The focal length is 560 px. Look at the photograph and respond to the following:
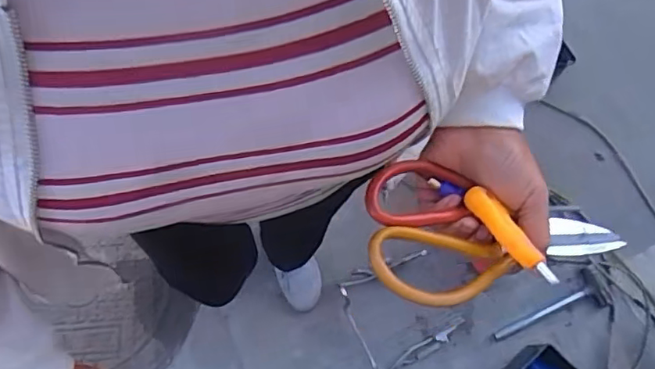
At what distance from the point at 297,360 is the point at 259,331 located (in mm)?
115

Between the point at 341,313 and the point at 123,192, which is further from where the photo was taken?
the point at 341,313

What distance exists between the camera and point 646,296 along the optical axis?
53.42 inches

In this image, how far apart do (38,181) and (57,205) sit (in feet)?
0.052

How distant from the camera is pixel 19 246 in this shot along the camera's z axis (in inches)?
15.32

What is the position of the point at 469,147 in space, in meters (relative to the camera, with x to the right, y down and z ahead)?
(0.101, -0.026, 0.403)

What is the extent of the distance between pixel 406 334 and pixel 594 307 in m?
0.447

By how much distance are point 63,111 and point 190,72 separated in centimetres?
5.5

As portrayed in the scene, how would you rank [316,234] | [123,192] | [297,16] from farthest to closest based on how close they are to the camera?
[316,234], [123,192], [297,16]

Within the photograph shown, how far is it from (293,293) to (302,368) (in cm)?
17.6

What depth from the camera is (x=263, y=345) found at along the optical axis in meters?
1.356

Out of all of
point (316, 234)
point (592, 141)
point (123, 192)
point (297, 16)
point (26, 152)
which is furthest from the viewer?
point (592, 141)

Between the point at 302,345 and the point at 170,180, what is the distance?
114.8 cm

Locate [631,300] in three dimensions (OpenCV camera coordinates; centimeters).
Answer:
(72.2, 27.5, 134.1)

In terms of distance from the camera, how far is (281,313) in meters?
1.385

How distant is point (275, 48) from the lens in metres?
0.234

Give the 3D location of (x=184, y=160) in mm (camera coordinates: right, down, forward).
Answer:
(-66, -11, 263)

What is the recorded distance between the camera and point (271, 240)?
4.224ft

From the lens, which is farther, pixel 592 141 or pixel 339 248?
pixel 592 141

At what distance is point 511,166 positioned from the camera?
1.299ft

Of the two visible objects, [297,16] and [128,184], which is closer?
[297,16]

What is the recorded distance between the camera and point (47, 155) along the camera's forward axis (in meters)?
0.247

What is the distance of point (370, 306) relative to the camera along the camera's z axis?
1395mm
